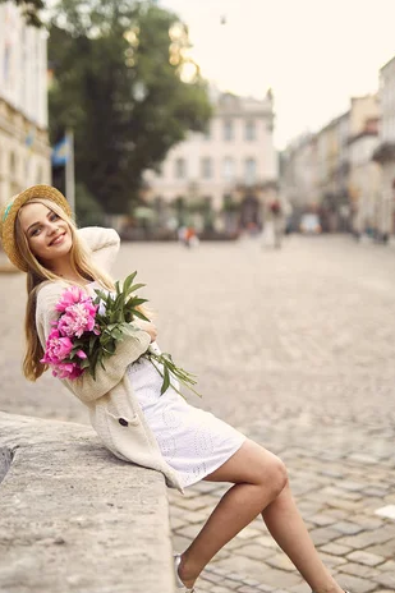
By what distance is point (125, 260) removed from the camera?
32.7 meters

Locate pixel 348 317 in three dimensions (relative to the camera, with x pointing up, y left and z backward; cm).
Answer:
(-33, -232, -1465)

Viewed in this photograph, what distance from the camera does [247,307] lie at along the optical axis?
53.3 feet

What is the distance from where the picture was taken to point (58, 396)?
27.3 feet

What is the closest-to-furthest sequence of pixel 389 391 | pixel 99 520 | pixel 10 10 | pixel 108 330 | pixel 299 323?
pixel 99 520
pixel 108 330
pixel 389 391
pixel 299 323
pixel 10 10

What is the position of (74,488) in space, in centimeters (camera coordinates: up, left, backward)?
(-55, 35, -268)

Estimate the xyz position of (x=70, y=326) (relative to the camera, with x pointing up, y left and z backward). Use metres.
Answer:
(-0.09, 0.40, -2.97)

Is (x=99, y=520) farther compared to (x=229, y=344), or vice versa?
(x=229, y=344)

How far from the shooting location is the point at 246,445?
3.12 metres

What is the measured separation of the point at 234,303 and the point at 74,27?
1664 inches

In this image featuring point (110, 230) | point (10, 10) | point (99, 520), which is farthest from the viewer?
point (10, 10)

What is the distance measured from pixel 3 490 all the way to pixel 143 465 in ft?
1.70

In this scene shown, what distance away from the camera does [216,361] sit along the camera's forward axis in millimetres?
10223

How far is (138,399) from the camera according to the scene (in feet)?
10.3

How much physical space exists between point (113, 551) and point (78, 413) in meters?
5.48

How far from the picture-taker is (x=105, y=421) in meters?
3.08

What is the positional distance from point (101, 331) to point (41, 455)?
0.44m

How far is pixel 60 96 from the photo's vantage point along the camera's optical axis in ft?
178

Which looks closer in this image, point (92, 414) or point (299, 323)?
point (92, 414)

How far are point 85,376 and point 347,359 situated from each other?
24.9ft

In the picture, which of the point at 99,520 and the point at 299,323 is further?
the point at 299,323

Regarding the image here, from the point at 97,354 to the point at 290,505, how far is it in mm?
829

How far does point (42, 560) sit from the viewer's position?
6.80 ft
